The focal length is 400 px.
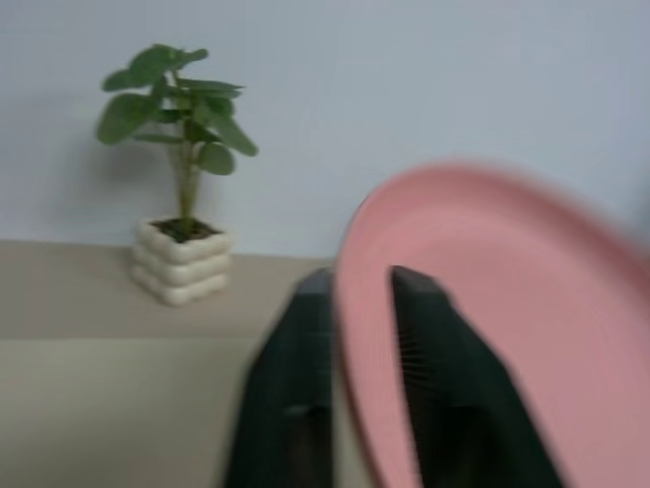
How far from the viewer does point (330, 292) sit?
86 mm

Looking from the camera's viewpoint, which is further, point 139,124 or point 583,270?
point 139,124

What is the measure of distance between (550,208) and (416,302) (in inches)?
6.21

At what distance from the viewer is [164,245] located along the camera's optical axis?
46.3cm

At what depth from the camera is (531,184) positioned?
0.656 ft

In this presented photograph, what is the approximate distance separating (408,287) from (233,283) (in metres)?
0.503

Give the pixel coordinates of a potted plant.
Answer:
[178, 219]

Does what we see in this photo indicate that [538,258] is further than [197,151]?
No

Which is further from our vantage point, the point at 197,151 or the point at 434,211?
the point at 197,151

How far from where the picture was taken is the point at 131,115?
399 millimetres

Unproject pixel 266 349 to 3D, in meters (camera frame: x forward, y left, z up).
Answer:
(0.071, 0.010, -0.018)

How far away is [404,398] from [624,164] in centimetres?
102.9

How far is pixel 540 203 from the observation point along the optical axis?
0.201 m

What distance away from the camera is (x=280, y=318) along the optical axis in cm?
7.7

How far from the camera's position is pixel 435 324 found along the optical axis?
7.2 centimetres

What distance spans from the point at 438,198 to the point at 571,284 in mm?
82

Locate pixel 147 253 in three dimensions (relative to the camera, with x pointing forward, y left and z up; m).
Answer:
(0.482, 0.210, -0.009)

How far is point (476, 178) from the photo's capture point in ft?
0.638
